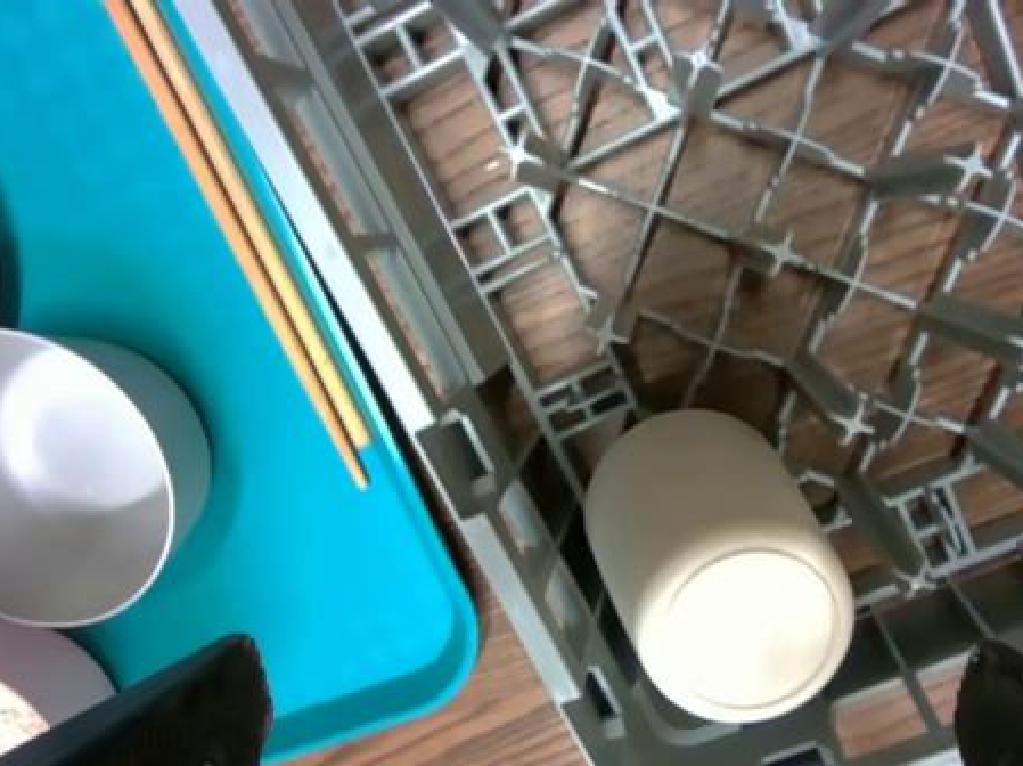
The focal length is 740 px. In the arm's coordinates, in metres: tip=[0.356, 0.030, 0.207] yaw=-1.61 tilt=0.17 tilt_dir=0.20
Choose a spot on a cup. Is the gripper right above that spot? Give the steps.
Cup: at (46, 434)
Spot straight below the gripper: (633, 359)
Gap right in the image ≈ -0.255 m
Gap up in the image ≈ -0.036 m
Image right, in the arm's axes = (cos(yaw), sin(yaw)) = (cos(-1.61), sin(-1.61)) = (-0.039, -0.999)
Image up, in the arm's axes = (-sin(yaw), cos(yaw)) = (0.999, -0.039)
Move = gap right × image right + gap up × image up = -0.255 × (-0.039, -0.999) + (-0.036) × (0.999, -0.039) = (-0.026, 0.256) m
New position = tip + move = (0.356, 0.030) + (-0.026, 0.256) = (0.330, 0.286) m
Distance to move = √((-0.026)² + 0.256²) = 0.257 m
Lined up (within 0.02 m)? 0.257 ≥ 0.02, so no
